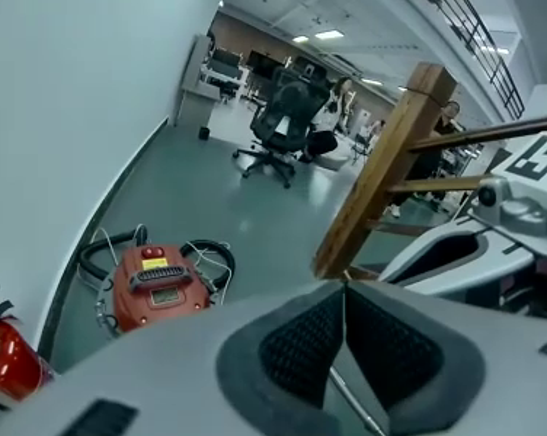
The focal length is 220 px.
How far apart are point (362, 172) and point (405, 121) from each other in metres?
0.324

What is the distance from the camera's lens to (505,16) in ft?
5.411

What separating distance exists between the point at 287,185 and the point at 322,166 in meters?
1.441

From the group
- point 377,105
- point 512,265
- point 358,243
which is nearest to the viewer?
point 512,265

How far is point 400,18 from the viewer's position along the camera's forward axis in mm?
1735

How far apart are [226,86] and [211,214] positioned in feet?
14.662

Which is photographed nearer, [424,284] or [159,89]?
[424,284]

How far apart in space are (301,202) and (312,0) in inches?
136.42

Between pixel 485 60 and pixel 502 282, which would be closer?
pixel 502 282

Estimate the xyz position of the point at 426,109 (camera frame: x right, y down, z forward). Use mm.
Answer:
(629, -449, 694)

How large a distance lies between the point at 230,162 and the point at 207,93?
93.9 centimetres

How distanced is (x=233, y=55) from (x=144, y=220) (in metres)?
4.607

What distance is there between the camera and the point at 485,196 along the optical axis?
11.6 centimetres

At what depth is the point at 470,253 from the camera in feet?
0.406

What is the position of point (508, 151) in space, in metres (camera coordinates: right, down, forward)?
(1.985, -0.496, 1.136)

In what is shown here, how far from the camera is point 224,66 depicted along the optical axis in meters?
4.291

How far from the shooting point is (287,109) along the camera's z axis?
5.828 feet

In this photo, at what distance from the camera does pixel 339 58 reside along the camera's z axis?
14.486ft

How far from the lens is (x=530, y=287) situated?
0.077 meters

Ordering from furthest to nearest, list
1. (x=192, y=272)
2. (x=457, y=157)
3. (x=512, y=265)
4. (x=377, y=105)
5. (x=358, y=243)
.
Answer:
(x=377, y=105) > (x=457, y=157) > (x=358, y=243) > (x=192, y=272) > (x=512, y=265)

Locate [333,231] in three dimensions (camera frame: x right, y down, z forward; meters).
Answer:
(0.325, 0.082, 1.188)

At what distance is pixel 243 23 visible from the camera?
440.1 cm

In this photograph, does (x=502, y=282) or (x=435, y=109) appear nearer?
(x=502, y=282)
